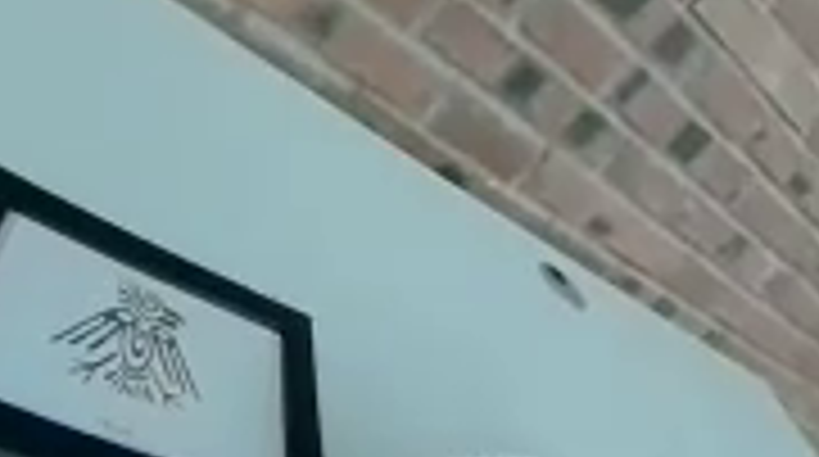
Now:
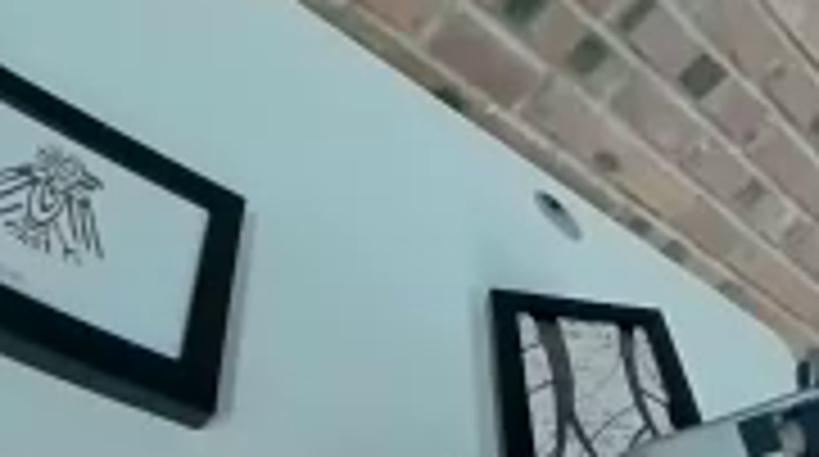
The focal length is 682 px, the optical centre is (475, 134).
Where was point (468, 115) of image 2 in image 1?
[472, 191]
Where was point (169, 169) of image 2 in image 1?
[238, 294]
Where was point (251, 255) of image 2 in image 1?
[318, 374]
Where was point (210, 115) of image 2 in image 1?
[254, 225]
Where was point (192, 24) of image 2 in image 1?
[220, 126]
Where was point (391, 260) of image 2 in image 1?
[434, 355]
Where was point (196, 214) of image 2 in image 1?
[270, 339]
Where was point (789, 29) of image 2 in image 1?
[769, 94]
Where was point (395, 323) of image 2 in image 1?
[450, 420]
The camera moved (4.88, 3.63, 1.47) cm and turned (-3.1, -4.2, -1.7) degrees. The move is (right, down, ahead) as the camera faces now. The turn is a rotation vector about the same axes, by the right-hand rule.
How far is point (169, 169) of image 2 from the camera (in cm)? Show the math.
Same point in image 1: (238, 294)
Lens distortion: too large to triangulate
Estimated depth ≈ 28.2 cm
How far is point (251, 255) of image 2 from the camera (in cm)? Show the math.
Same point in image 1: (318, 374)
Lens distortion: too large to triangulate
Estimated depth ≈ 30.1 cm
